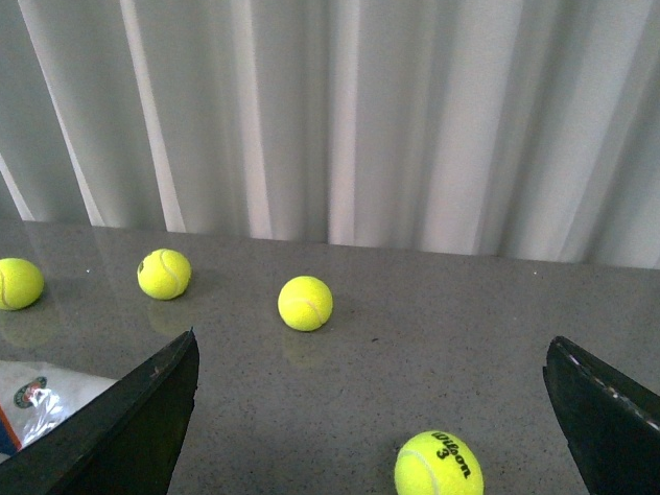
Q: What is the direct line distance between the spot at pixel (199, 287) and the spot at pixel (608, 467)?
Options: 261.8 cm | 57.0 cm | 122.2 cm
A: 57.0 cm
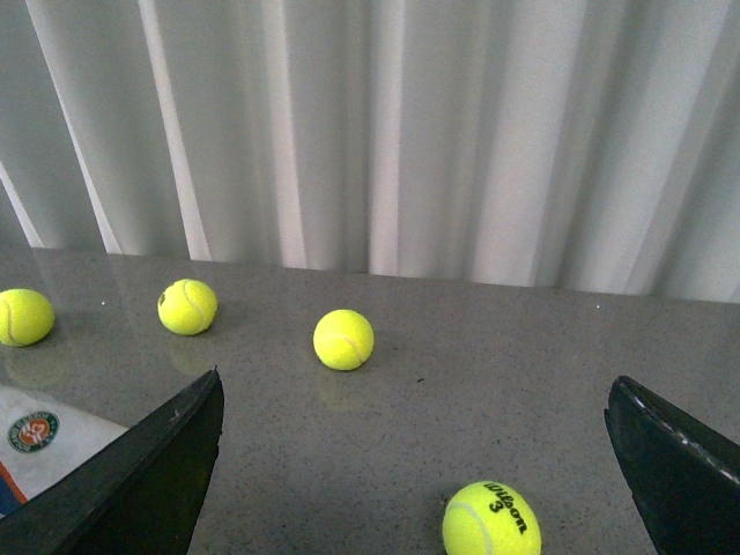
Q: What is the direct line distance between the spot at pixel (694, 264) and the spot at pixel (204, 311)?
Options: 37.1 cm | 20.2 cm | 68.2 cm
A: 68.2 cm
